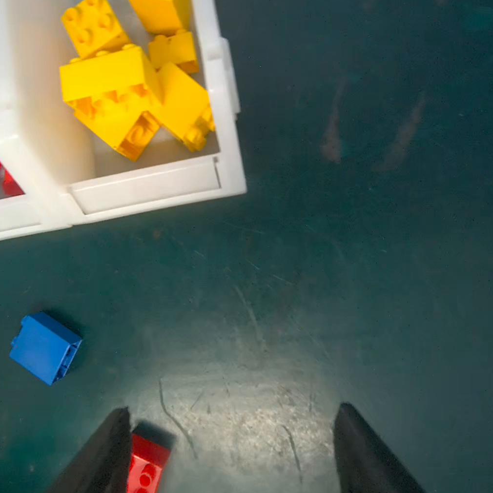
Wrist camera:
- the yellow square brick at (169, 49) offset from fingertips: 3.4 centimeters to the left, 9.6 centimeters up and 19.7 centimeters forward
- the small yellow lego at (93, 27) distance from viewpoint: 20.8 centimeters
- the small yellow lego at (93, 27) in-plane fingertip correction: 7.9 centimeters to the left and 10.8 centimeters up
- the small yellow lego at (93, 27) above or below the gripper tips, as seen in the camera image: above
